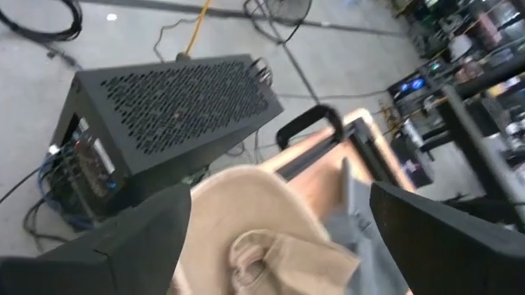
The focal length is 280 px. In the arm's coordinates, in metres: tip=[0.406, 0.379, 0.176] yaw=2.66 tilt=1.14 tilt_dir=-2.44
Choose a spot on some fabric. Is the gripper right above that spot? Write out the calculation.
Fabric: pixel (284, 265)
Spot straight below the gripper: below the picture
Gap right in the picture ~ 0.139 m
Gap up in the picture ~ 0.019 m
Picture right, in the arm's axes = (cos(yaw), sin(yaw)) = (cos(2.66), sin(2.66)) = (-0.886, 0.463)
Picture up, in the arm's axes = (-sin(yaw), cos(yaw)) = (-0.463, -0.886)
Move = gap right * picture right + gap up * picture up = 0.139 * (-0.886, 0.463) + 0.019 * (-0.463, -0.886) = (-0.132, 0.048) m
Goal = tip + move = (0.406, 0.379) + (-0.132, 0.048) = (0.274, 0.427) m
Length of the move = sqrt((-0.132)**2 + 0.048**2) = 0.140 m
Lined up (within 0.02 m)? 0.140 >= 0.02, so no
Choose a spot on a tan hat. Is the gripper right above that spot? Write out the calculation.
Tan hat: pixel (246, 203)
Spot straight below the gripper: below the picture
Gap right in the picture ~ 0.086 m
Gap up in the picture ~ 0.066 m
Picture right, in the arm's axes = (cos(yaw), sin(yaw)) = (cos(2.66), sin(2.66)) = (-0.886, 0.463)
Picture up, in the arm's axes = (-sin(yaw), cos(yaw)) = (-0.463, -0.886)
Move = gap right * picture right + gap up * picture up = 0.086 * (-0.886, 0.463) + 0.066 * (-0.463, -0.886) = (-0.107, -0.019) m
Goal = tip + move = (0.406, 0.379) + (-0.107, -0.019) = (0.299, 0.360) m
Length of the move = sqrt((-0.107)**2 + (-0.019)**2) = 0.109 m
Lined up (within 0.02 m)? 0.109 >= 0.02, so no
